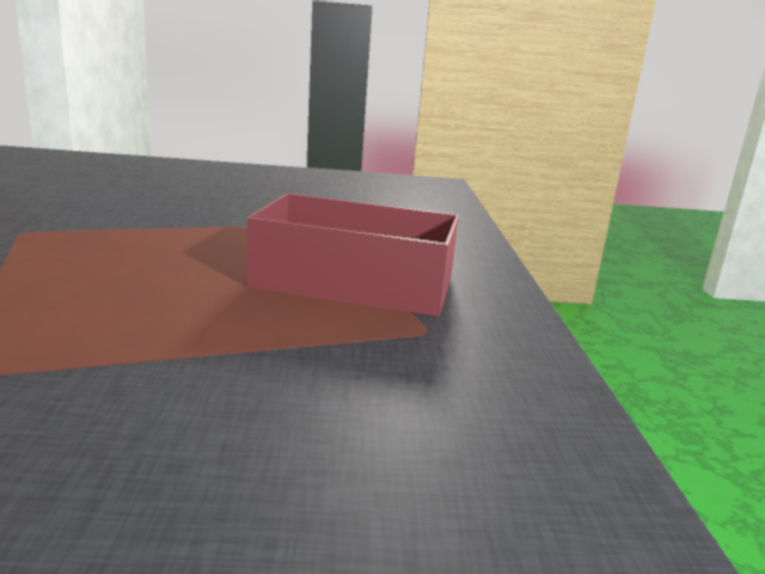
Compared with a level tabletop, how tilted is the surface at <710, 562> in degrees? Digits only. 0
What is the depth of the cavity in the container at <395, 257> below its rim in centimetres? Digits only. 5.0
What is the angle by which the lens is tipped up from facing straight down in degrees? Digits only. 69
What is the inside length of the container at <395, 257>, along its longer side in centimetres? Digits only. 13.7
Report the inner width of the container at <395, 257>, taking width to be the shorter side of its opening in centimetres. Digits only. 8.0
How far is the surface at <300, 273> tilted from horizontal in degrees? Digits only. 90
